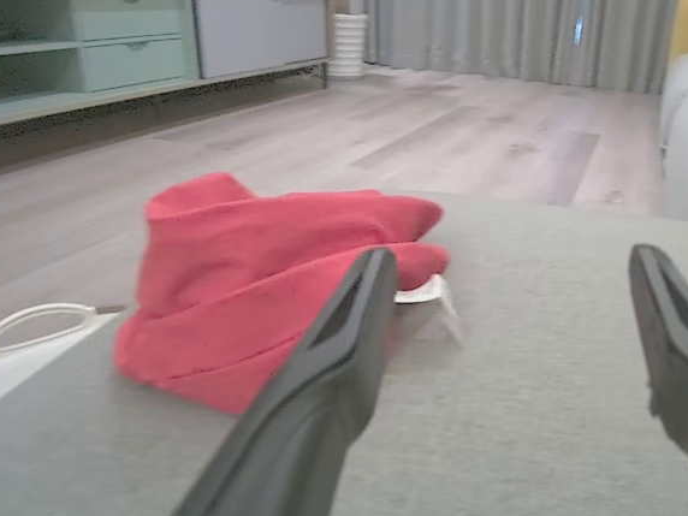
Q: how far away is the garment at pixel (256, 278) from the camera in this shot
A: about 29.1 cm
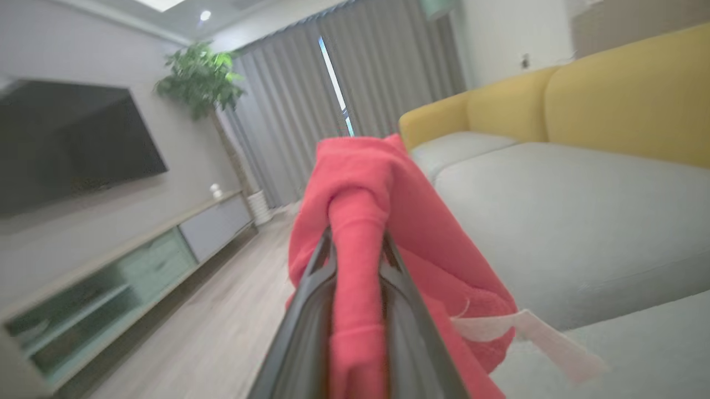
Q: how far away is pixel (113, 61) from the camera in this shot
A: about 209.1 cm
